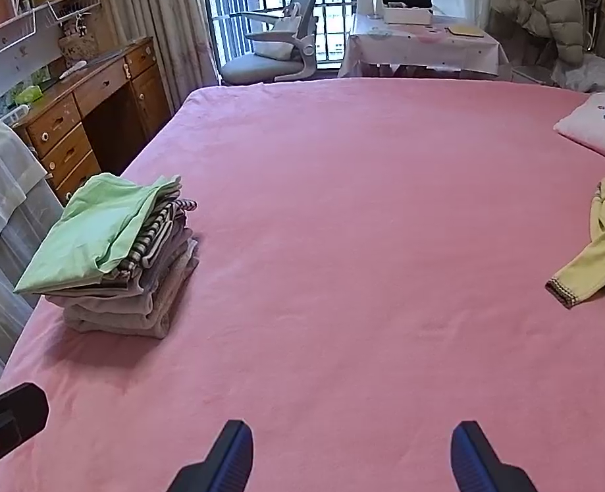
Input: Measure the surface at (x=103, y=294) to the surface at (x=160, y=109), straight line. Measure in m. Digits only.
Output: 2.14
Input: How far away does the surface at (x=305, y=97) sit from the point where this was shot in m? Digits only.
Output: 1.34
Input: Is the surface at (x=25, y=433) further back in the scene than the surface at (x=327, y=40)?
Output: No
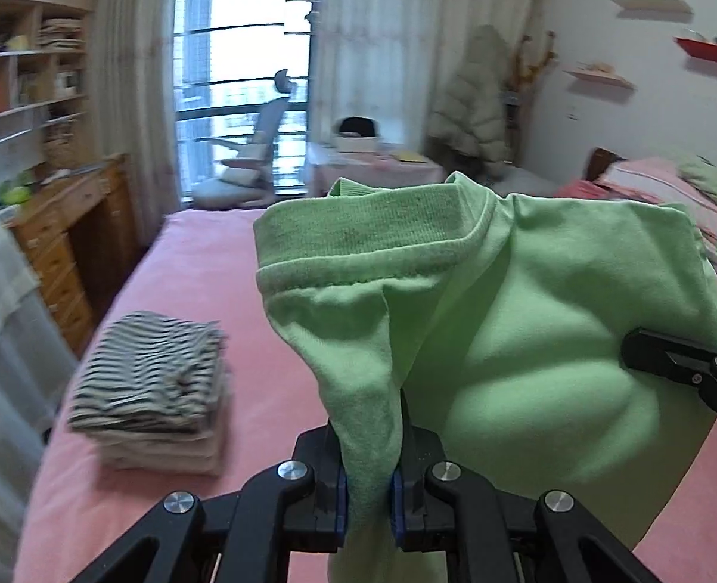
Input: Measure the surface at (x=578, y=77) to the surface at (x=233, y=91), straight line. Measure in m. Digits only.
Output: 2.27
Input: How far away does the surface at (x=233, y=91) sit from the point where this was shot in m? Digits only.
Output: 2.17
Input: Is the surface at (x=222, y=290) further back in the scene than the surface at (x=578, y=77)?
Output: No
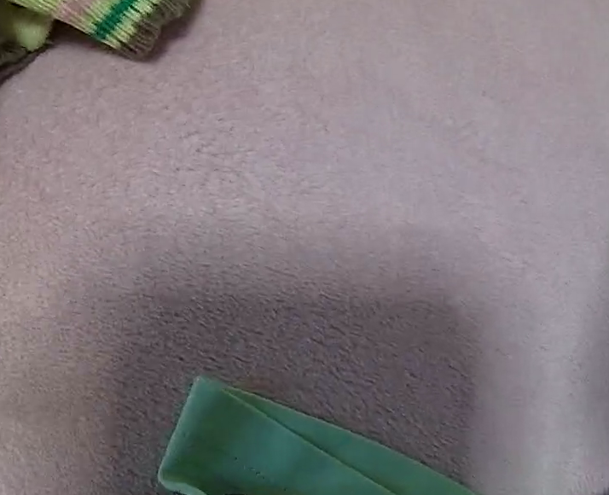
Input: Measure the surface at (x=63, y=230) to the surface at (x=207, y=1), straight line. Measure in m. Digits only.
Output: 0.11
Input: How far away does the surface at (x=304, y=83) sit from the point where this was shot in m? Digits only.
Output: 0.18
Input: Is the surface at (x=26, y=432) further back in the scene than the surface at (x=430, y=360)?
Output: No
